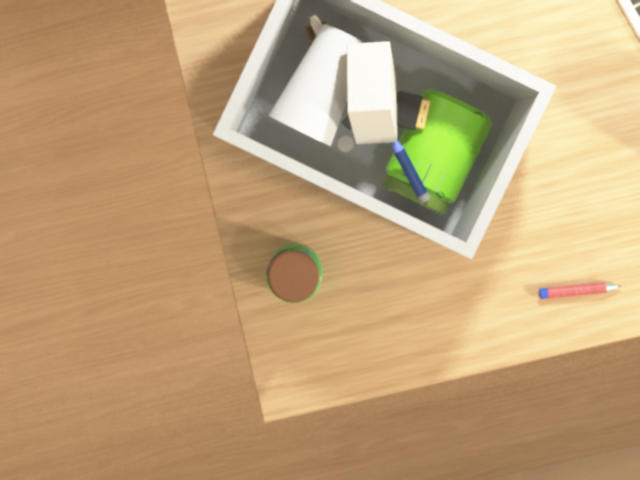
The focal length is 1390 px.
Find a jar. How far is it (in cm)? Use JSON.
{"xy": [294, 273], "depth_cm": 150.9}
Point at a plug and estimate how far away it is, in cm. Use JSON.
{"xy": [411, 110], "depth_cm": 152.4}
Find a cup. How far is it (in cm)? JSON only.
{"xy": [318, 87], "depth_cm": 146.7}
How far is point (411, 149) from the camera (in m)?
1.535
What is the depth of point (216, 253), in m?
2.554
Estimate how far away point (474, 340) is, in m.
1.625
